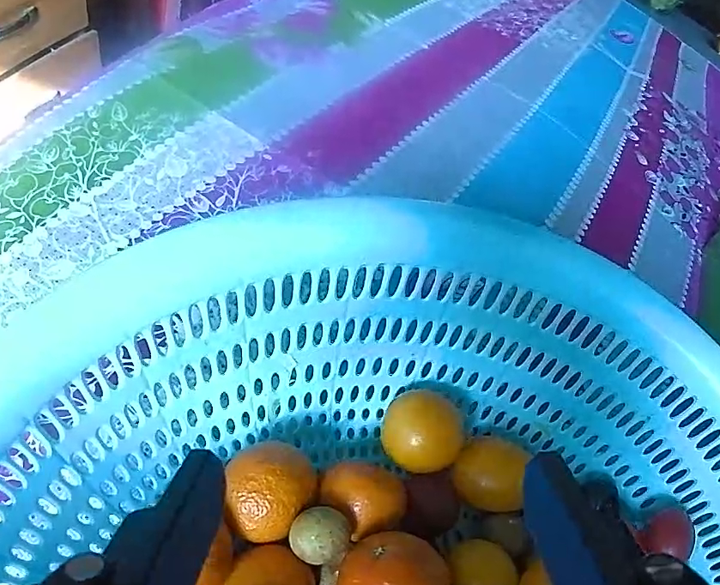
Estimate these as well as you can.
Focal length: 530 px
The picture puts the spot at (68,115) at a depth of 31.2 cm.
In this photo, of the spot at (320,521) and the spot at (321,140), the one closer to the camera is the spot at (320,521).
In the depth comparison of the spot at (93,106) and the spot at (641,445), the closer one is the spot at (641,445).
